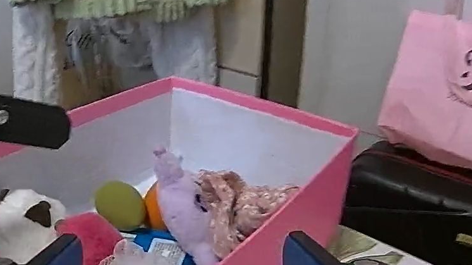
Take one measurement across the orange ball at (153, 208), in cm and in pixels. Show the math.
True span ≈ 3.6 cm
Edges: (149, 189), (158, 230)
Span in pixels = sqrt((158 - 149)^2 + (230 - 189)^2) = 42 px
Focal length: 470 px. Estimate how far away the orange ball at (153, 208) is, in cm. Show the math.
Distance = focal length * true span / span in pixels = 470 * 3.6 / 42 = 40.3 cm
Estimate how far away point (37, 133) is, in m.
0.17
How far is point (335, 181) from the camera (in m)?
0.35
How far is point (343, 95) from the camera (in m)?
1.04
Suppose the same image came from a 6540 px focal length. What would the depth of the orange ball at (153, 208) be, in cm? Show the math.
Distance = focal length * true span / span in pixels = 6540 * 3.6 / 42 = 560.6 cm
